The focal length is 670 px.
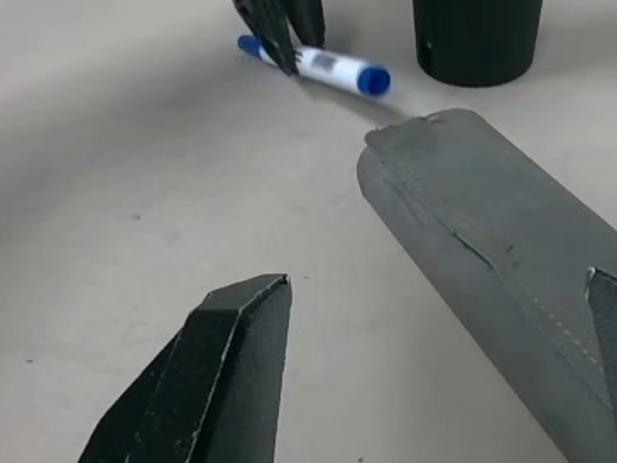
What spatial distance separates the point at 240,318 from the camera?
7.8 centimetres

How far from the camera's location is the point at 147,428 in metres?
0.065

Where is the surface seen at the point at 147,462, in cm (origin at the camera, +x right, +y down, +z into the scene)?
(-1.4, 2.1, 6.2)

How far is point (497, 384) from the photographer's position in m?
0.151

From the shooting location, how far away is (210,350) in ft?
0.238

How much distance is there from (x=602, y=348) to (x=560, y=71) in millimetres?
206

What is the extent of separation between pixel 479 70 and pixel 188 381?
9.07 inches

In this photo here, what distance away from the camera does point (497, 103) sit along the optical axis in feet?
0.862

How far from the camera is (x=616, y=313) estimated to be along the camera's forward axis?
9.1 centimetres

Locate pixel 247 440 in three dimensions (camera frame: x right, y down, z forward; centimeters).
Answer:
(-0.7, 2.3, 7.4)

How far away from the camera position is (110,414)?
0.221 ft

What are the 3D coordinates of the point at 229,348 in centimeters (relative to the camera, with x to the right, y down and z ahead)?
(-0.8, 1.3, 7.3)

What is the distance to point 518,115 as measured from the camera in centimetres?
25.4

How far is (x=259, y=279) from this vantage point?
0.103 m
